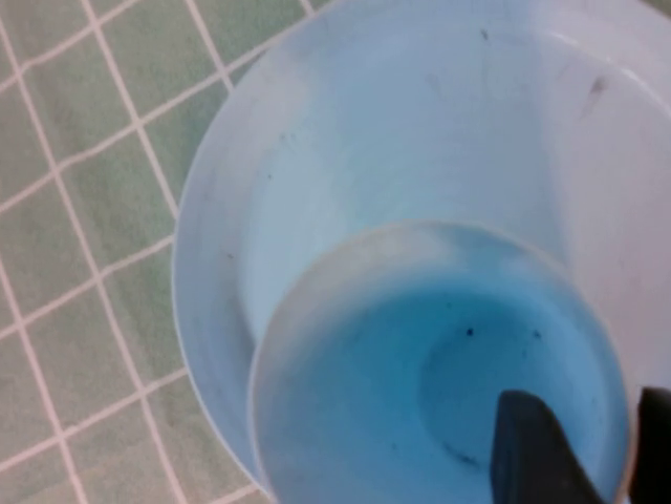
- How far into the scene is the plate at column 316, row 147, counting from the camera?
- 238mm
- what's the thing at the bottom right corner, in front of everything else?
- It's the dark fingers of the gripper.
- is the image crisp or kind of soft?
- It's rather soft and blurry, without much fine detail.
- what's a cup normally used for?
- holding drinks
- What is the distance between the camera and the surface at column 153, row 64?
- 264mm
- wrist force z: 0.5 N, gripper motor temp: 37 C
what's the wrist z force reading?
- 0.5 N
